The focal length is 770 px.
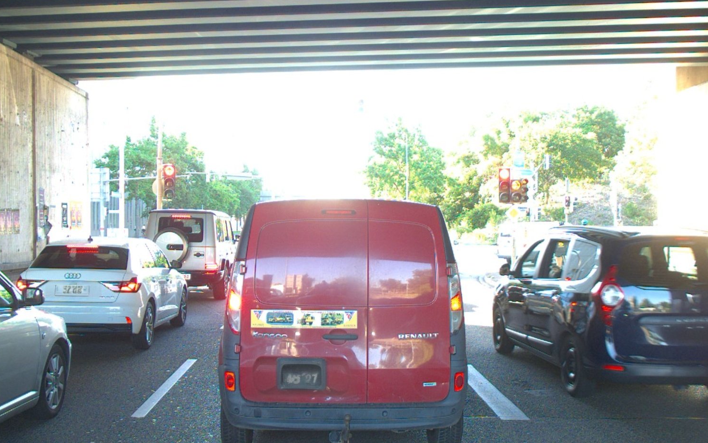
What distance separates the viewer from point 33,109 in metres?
16.4

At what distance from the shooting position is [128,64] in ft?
60.9

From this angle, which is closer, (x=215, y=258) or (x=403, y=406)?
(x=403, y=406)

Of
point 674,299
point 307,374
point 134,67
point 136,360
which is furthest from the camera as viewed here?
point 134,67

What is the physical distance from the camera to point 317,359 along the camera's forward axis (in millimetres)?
5017

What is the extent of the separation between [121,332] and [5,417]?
4509 millimetres

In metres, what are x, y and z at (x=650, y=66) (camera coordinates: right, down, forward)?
(7.04, -3.51, 18.43)

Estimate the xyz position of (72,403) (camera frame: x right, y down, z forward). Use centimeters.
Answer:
(-254, 157, 688)

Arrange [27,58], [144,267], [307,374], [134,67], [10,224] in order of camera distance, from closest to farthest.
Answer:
[307,374] → [144,267] → [10,224] → [27,58] → [134,67]

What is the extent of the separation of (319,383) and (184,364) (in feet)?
14.5

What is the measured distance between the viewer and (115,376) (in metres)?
8.27

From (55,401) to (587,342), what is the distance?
15.7ft

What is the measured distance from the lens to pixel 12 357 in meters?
5.32

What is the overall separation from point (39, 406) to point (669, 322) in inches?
207

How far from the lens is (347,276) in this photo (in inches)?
198

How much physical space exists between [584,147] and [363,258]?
223 feet

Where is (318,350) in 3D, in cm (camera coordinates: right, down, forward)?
(-23, 81, 501)

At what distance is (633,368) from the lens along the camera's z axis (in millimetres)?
6635

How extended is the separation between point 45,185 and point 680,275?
14.0 meters

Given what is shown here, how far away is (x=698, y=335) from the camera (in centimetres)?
660

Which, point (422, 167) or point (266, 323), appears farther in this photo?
point (422, 167)

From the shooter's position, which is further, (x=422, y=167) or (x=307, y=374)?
(x=422, y=167)

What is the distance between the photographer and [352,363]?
504 centimetres
